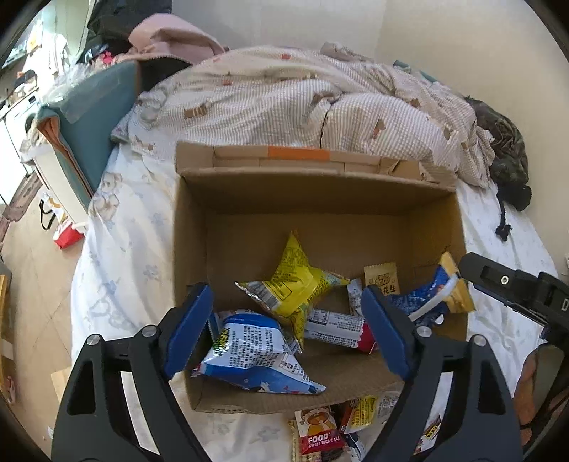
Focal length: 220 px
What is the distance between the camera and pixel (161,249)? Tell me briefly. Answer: Pixel (161,249) sits about 277mm away.
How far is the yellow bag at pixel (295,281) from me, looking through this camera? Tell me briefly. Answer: It's roughly 184mm from the lens.
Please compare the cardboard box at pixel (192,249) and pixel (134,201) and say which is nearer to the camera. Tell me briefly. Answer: The cardboard box at pixel (192,249) is the nearer one.
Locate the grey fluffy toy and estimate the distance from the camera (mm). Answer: I don't see the grey fluffy toy anywhere in the frame.
